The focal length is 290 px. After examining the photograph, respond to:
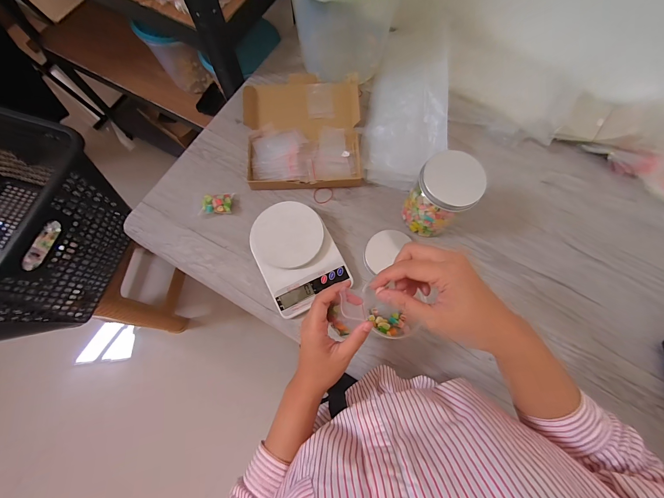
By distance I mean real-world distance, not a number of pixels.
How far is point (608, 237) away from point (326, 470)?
2.071ft

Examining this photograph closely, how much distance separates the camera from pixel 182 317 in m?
1.20

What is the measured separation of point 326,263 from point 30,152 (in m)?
1.48

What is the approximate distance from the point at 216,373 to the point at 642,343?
2172 millimetres

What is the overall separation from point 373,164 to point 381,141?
4.8 centimetres

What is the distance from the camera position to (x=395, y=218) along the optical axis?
20.25 inches

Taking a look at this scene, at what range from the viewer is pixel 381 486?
198mm

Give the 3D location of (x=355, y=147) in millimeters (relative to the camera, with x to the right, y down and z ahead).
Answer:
(45, -196, 557)

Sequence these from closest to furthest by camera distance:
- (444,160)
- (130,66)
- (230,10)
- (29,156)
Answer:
(444,160)
(230,10)
(130,66)
(29,156)

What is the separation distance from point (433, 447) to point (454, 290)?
0.407 feet

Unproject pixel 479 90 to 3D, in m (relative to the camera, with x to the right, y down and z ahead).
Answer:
(0.293, -0.313, 0.570)

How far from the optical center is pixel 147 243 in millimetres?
511

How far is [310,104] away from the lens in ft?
1.95

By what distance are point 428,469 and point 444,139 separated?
48.7cm

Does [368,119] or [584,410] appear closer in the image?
[584,410]

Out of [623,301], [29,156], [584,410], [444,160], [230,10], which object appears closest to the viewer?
[584,410]

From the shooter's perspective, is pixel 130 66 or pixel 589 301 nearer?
pixel 589 301

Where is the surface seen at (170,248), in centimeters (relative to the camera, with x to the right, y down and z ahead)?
(-28.3, -0.2, 50.4)

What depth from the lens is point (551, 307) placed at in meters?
0.48

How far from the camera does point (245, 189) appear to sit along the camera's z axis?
0.54 metres

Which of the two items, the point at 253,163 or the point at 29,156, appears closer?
the point at 253,163

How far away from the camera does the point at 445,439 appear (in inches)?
9.08

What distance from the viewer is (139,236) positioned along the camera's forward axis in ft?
1.67
